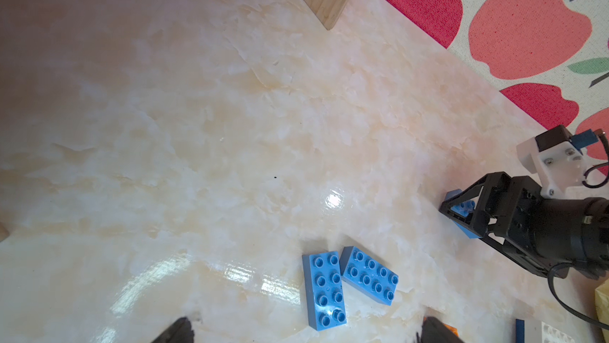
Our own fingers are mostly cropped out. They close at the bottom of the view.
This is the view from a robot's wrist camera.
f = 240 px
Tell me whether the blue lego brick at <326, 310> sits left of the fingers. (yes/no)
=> no
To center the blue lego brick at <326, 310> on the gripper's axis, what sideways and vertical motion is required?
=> Shift 0.6in right and 4.1in down.
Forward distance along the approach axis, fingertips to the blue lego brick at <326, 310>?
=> Around 3.6in to go.
